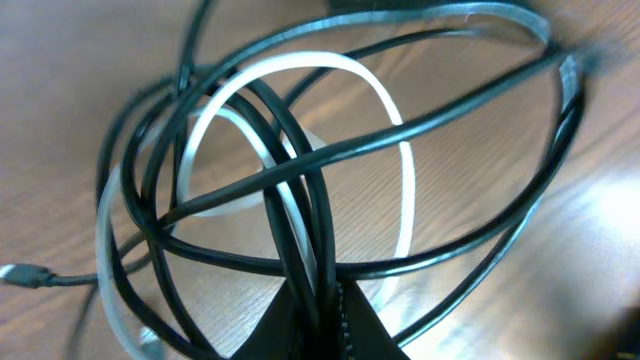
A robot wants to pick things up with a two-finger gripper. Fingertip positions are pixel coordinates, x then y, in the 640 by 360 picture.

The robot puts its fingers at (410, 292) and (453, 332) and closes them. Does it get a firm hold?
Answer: Yes

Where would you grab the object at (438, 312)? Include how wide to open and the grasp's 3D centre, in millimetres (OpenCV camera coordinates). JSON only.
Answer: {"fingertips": [[422, 298], [443, 326]], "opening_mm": 33, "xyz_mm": [104, 125, 305]}

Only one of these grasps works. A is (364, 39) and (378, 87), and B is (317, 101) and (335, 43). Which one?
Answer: B

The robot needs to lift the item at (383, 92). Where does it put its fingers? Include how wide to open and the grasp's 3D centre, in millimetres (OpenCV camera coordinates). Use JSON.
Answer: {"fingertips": [[324, 42], [361, 99]], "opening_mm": 69, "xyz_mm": [20, -109, 322]}

